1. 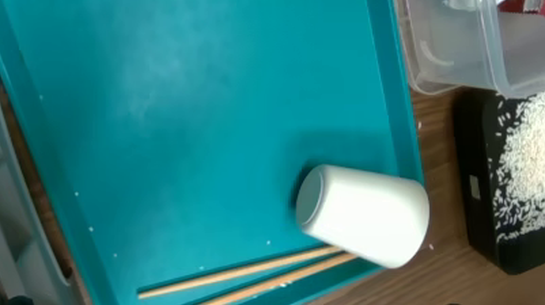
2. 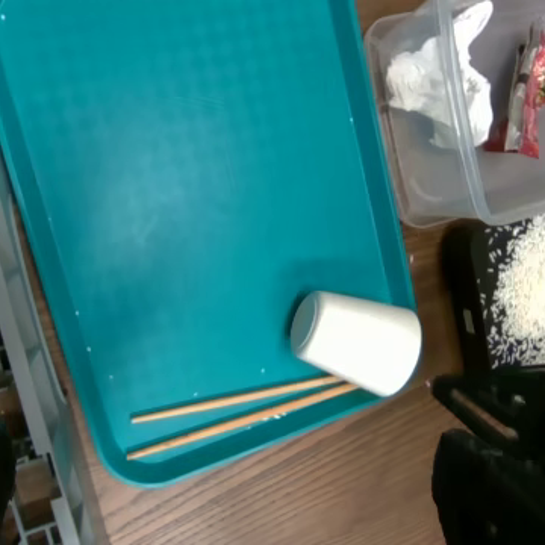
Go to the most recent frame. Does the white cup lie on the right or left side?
Right

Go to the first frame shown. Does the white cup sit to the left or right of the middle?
Right

